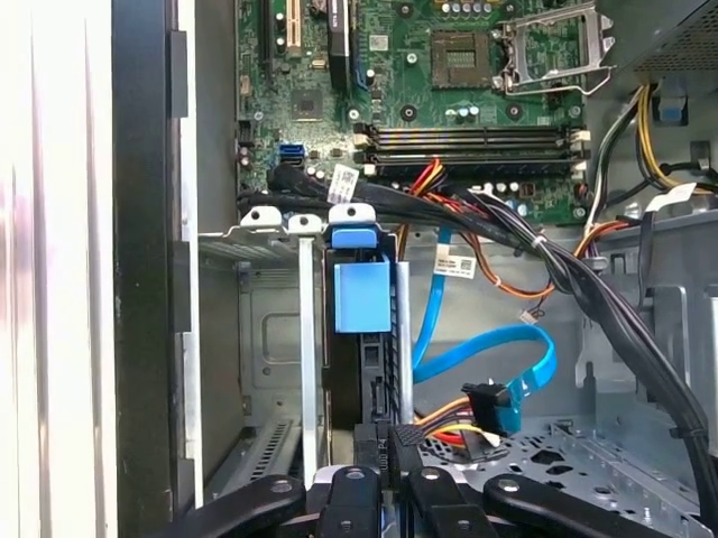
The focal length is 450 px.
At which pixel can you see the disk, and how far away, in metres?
(361, 296), 0.169 metres

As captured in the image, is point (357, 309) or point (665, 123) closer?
point (357, 309)

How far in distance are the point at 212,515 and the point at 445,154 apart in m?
0.268

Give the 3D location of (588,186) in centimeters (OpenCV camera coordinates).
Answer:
(16.7, -6.3, 31.8)

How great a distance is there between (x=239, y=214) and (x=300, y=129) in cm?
7.4

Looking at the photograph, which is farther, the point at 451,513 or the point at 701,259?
the point at 701,259

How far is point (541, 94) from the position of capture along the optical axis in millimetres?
316

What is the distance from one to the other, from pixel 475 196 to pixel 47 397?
0.331 meters

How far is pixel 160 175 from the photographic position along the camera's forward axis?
152 mm

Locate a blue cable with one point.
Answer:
[489, 341]

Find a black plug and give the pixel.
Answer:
(485,401)

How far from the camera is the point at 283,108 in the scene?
0.313 metres

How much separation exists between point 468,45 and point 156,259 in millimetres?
272

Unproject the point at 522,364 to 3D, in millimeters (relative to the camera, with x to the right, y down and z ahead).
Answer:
(122, 67, 326)

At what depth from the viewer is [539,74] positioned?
12.38 inches

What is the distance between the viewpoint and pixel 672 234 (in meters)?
0.229

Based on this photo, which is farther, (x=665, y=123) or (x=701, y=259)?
(x=665, y=123)

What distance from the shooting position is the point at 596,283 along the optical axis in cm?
22.9

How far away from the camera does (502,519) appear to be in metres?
0.105

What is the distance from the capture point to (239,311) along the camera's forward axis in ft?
1.049
